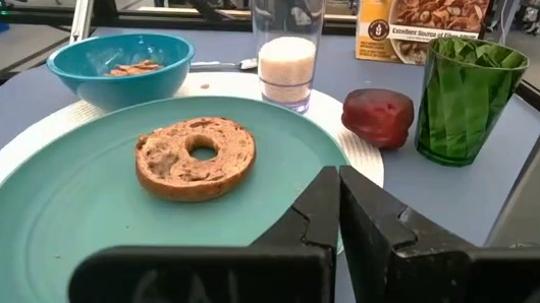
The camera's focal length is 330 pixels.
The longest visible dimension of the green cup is 12.9 centimeters.
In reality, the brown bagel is 9.3 centimeters wide.
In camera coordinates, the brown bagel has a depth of 25.2 centimeters.
